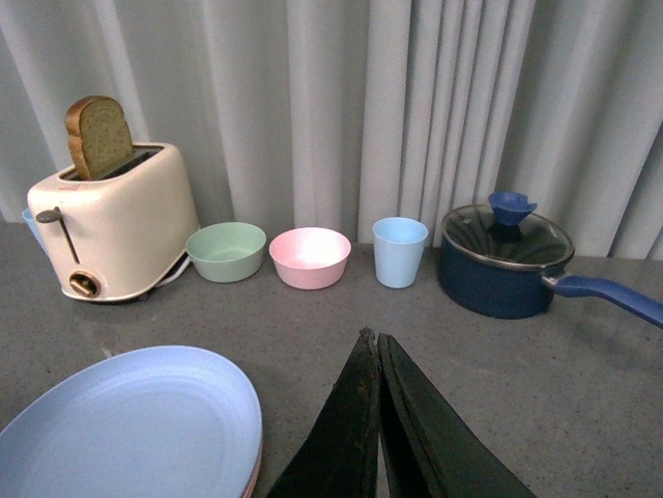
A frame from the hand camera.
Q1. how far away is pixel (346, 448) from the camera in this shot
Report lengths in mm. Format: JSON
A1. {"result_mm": 63}

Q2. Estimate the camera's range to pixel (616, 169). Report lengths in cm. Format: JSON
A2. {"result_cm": 58.3}

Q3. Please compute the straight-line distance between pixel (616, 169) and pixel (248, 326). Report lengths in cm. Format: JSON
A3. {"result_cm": 55.7}

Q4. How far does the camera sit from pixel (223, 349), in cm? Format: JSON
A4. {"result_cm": 48.0}

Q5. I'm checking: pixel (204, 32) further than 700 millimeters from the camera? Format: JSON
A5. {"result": false}

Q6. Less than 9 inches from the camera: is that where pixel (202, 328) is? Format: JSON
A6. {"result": false}

